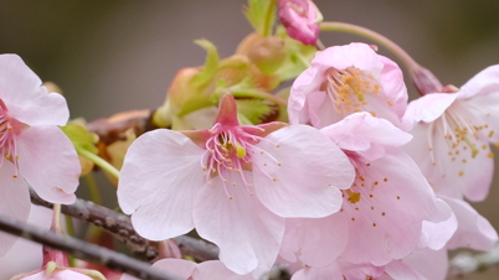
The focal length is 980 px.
A grasp on the blossom facing camera near (232, 182) requires a jaw opening of about 3 cm.
